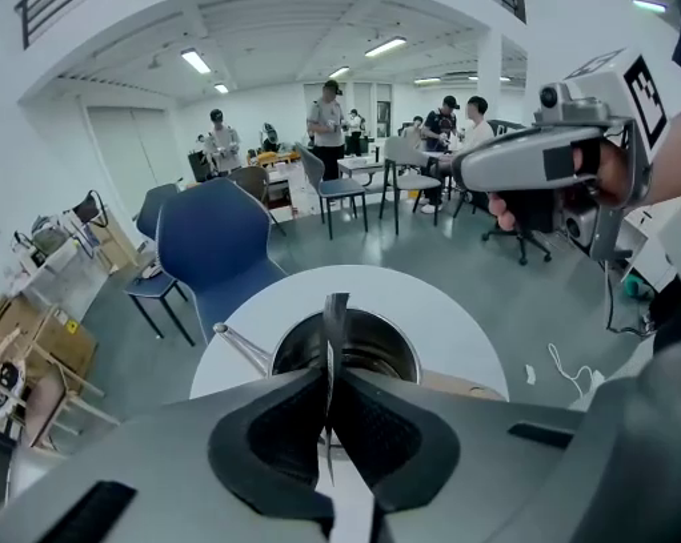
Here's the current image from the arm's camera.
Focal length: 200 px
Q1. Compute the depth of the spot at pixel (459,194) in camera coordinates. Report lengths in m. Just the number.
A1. 2.78

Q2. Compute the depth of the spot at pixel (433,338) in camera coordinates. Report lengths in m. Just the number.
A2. 0.35

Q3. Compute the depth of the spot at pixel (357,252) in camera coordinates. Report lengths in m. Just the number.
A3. 1.85

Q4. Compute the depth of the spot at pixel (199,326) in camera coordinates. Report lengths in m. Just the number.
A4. 1.23

